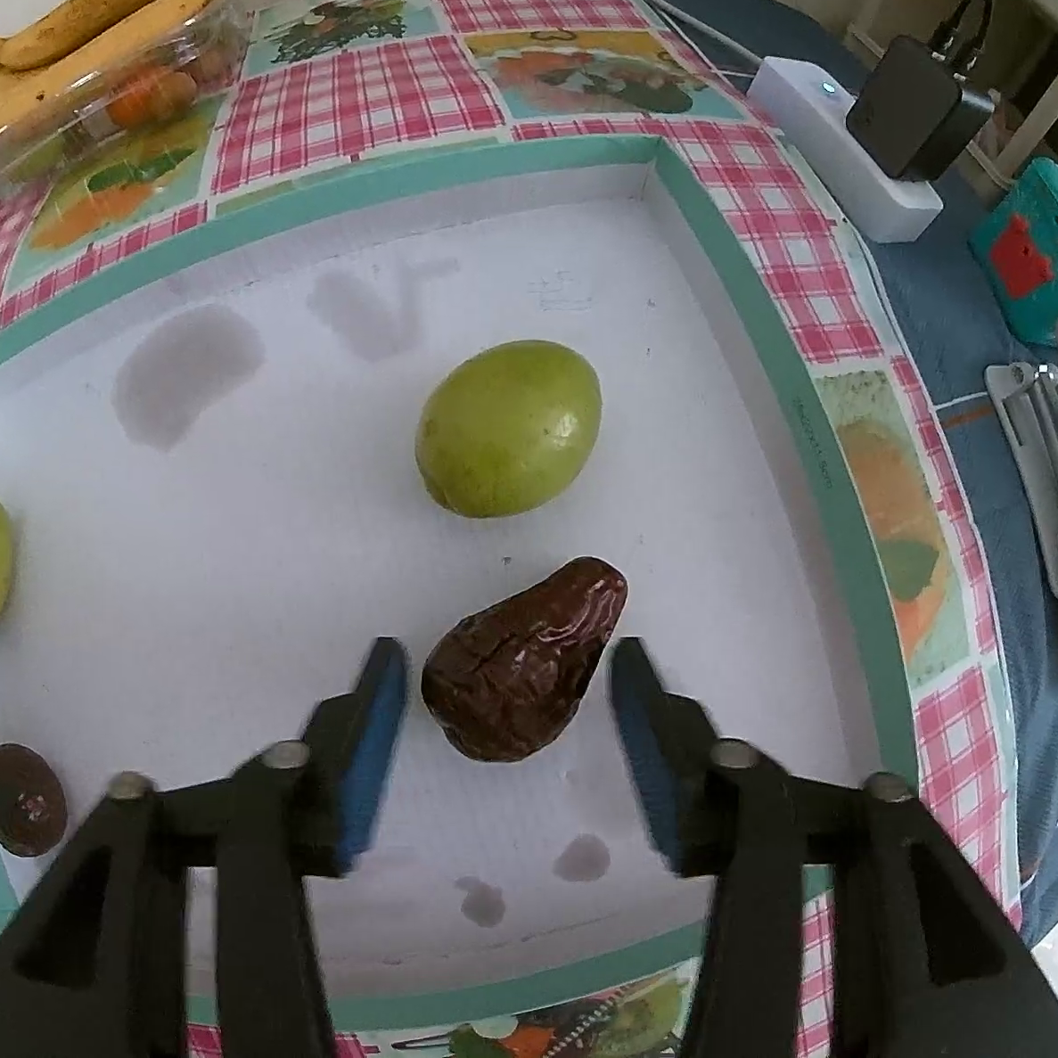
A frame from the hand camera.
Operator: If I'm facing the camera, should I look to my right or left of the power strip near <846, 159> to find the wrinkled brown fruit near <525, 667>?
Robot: right
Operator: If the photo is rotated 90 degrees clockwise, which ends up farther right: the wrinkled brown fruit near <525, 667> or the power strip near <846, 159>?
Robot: the power strip
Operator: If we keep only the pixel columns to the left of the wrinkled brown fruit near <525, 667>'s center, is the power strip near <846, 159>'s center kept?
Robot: no
